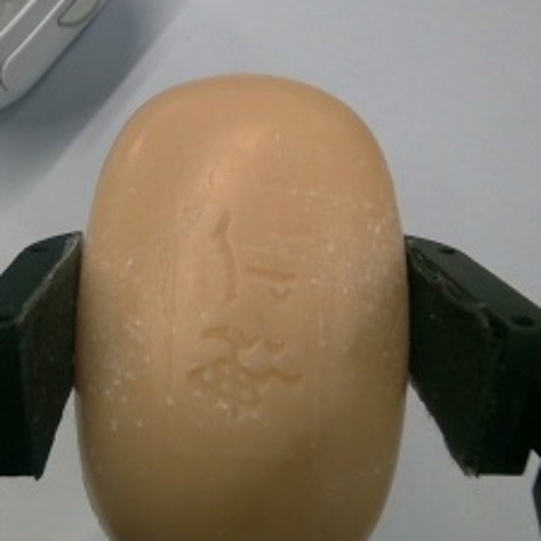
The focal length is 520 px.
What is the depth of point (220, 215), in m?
0.08
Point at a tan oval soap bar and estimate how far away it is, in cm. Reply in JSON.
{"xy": [241, 313], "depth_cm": 8.0}
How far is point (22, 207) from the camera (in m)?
0.22
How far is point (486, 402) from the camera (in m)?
0.07
